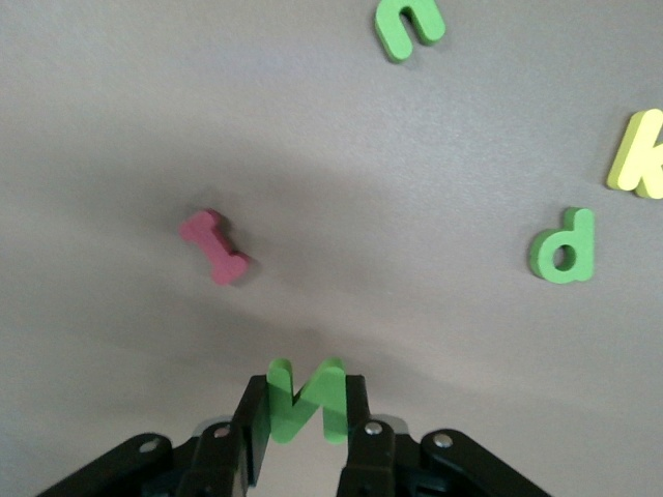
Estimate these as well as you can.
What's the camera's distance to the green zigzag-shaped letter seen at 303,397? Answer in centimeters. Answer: approximately 14.9cm
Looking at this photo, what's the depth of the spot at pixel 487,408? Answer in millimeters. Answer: approximately 194mm
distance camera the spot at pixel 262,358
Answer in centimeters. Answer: approximately 18.9cm
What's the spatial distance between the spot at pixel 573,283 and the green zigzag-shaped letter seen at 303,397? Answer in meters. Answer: approximately 0.132m
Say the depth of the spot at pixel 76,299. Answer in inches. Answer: approximately 7.2in
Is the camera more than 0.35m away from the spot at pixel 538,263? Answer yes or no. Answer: no
